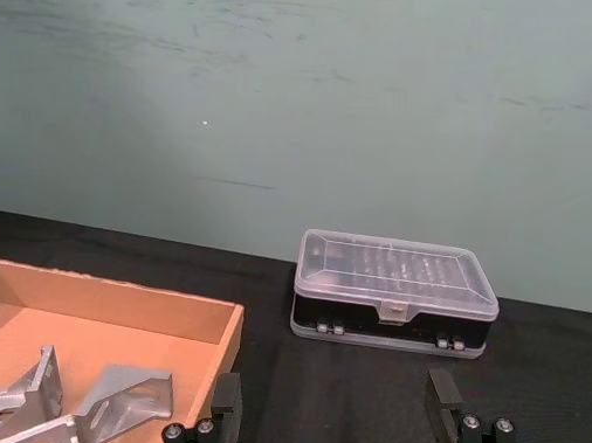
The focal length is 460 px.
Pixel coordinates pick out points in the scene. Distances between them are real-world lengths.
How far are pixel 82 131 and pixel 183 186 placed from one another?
17.9cm

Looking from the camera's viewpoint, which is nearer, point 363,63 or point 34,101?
point 363,63

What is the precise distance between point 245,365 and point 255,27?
18.10 inches

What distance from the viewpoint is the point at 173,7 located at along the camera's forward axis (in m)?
0.619

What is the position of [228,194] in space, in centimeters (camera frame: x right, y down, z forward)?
(-10.7, -4.3, 73.9)

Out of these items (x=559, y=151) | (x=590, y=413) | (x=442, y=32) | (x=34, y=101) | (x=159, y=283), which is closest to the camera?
(x=590, y=413)

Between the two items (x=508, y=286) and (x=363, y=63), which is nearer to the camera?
(x=363, y=63)

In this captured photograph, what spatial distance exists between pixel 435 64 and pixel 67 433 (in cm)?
56.5

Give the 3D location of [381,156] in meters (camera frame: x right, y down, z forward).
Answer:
(0.124, -0.094, 0.665)

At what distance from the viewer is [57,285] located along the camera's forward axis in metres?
0.342

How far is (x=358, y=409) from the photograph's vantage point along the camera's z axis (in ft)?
1.012

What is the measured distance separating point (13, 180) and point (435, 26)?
2.370 feet

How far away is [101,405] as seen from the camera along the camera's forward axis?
0.252 metres

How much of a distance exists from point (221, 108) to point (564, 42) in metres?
0.455

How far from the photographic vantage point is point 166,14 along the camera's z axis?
2.050ft

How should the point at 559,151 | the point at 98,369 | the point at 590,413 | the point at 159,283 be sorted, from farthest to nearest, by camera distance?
the point at 559,151 > the point at 159,283 > the point at 590,413 > the point at 98,369

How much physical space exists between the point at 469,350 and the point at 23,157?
0.751 meters

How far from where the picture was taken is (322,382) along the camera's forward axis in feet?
1.068

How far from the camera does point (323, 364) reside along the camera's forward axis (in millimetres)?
342

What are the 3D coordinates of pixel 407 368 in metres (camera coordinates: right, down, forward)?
(0.085, 0.112, 0.347)

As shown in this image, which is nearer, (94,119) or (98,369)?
(98,369)

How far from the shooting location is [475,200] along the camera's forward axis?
67.3 cm

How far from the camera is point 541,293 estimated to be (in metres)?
0.727
